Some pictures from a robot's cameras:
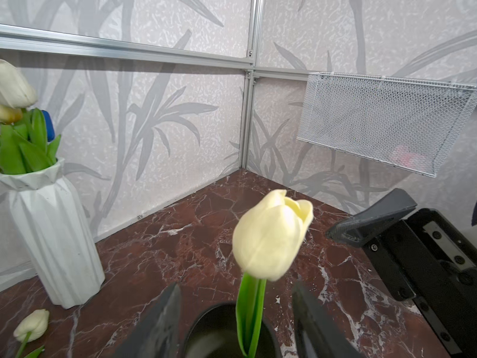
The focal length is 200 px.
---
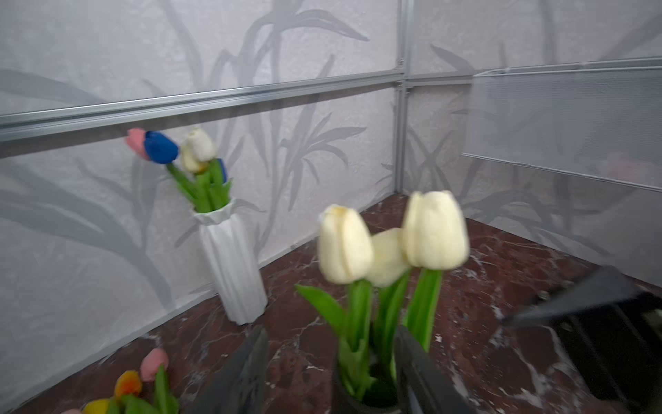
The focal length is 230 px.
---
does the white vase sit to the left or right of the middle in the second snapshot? Left.
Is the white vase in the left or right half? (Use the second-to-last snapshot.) Left.
